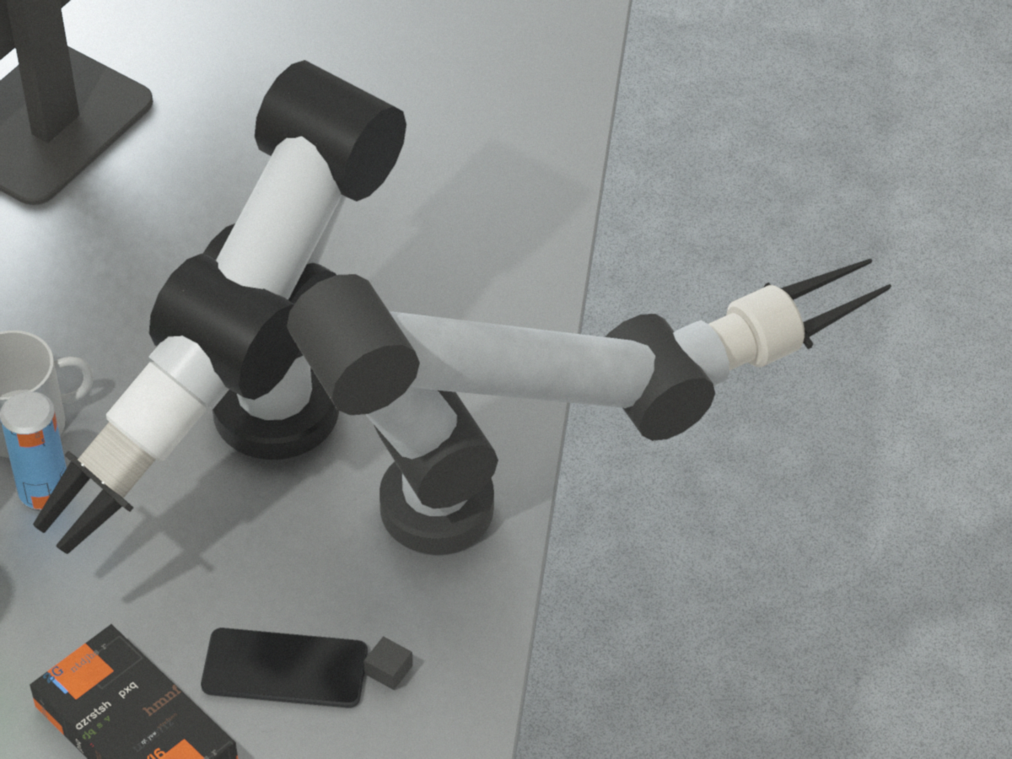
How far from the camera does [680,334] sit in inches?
101.27

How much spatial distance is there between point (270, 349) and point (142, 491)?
0.301 meters

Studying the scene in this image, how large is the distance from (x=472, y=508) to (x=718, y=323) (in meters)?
0.318

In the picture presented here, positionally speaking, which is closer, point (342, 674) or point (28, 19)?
point (342, 674)

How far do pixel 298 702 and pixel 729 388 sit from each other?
1.421 meters

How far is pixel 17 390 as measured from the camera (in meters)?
2.668

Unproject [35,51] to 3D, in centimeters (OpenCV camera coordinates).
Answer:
(-51.9, -36.2, 278.6)

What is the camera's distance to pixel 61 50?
2.827m

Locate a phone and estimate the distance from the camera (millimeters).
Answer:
(284, 667), 2449 millimeters

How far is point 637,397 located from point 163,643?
0.528m

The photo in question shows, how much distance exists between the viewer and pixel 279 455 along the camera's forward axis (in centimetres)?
261.0

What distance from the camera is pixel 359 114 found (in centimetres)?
241.2

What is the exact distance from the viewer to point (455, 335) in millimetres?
2360

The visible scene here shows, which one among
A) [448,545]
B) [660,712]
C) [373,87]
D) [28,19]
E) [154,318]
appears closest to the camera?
[154,318]

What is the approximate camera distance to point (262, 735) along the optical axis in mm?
2410

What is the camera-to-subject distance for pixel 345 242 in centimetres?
281.2

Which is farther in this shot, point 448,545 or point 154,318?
point 448,545

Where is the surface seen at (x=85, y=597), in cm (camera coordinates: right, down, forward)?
(-41.8, 21.7, 250.8)
